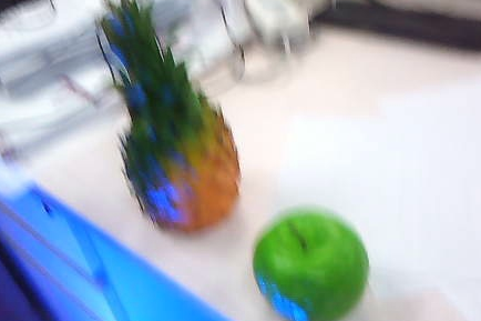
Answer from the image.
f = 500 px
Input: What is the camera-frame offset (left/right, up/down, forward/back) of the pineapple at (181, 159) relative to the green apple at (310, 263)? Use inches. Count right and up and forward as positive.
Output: (-3.4, 2.6, 2.4)
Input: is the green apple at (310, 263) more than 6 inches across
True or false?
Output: False.
